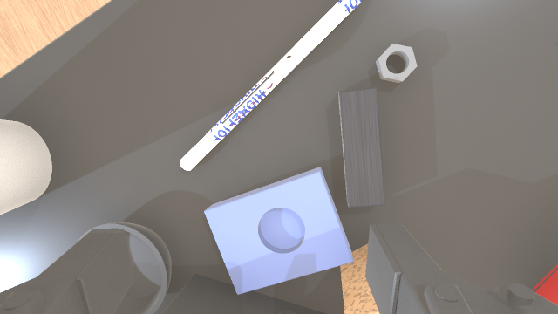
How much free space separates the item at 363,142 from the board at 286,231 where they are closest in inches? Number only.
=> 0.3
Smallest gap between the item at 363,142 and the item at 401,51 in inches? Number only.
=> 0.2
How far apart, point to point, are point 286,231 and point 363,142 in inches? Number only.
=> 2.4
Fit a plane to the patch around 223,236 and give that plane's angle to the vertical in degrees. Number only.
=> 90
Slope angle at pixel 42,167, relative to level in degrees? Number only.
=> 83
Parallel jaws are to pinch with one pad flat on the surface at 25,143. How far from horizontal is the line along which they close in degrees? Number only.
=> 7
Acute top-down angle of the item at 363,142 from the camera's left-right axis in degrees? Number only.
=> 84
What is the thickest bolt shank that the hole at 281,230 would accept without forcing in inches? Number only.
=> 1.0
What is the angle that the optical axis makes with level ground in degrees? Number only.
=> 79
